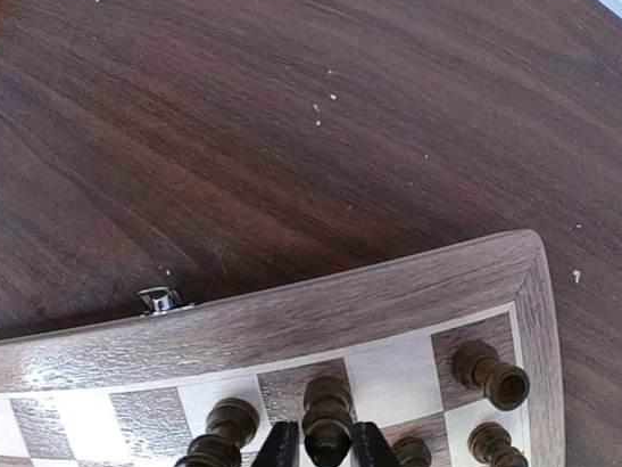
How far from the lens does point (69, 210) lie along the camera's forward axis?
6.14 inches

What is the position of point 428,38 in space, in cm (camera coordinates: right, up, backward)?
(5.3, 8.9, -15.6)

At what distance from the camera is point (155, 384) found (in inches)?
4.99

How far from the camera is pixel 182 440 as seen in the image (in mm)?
125

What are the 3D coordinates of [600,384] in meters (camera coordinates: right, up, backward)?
(0.145, -0.076, -0.145)

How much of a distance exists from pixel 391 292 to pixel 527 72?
0.13m

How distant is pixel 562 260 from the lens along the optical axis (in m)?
0.15

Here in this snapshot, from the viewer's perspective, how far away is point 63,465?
12.6 cm

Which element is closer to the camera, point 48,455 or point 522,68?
point 48,455

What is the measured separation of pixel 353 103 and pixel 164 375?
0.427ft

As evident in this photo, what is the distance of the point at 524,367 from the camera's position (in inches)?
4.83

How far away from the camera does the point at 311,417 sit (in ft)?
0.32

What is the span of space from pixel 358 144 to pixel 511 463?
0.13 metres

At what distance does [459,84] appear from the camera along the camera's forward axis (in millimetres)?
154

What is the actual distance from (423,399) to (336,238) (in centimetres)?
7.0

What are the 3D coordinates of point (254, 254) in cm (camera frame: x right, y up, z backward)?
(-2.3, -0.8, -15.3)

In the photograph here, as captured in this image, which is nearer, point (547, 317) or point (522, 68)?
point (547, 317)

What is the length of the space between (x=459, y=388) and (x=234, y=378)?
0.08 m

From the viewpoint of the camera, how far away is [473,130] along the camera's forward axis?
0.15 metres

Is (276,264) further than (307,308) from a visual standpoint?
Yes

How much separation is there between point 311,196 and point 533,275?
9.1 centimetres
